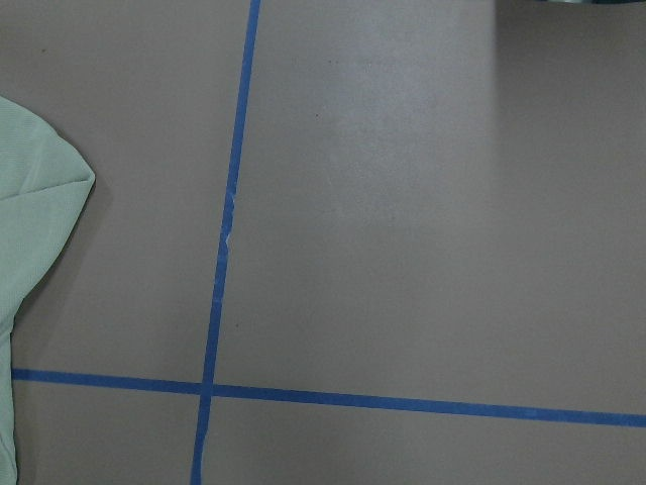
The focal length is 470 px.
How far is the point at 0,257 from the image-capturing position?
17.33 inches

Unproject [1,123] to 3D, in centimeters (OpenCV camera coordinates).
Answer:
(-32.4, -11.8, 46.7)

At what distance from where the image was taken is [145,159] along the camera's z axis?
0.46 meters

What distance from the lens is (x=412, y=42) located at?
470mm

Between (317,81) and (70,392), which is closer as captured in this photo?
(70,392)

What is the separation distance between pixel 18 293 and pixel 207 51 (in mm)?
294

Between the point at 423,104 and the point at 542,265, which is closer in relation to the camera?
the point at 542,265

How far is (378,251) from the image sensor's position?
43.1 cm

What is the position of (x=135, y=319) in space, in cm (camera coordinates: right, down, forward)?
(-17.2, 7.2, 42.6)

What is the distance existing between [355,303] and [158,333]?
180mm

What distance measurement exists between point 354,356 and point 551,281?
189mm

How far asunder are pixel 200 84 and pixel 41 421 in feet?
1.14

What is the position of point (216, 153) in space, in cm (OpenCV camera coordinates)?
(-10.5, -8.6, 45.4)

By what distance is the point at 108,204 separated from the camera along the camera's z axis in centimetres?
44.9

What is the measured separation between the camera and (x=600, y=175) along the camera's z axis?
43.7cm

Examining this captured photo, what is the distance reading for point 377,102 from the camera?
1.506ft

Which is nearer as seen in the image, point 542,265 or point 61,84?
point 542,265

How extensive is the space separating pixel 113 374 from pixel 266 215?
0.20m

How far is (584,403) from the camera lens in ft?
1.31

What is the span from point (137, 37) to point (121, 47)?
0.064 feet

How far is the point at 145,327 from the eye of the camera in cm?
42.4
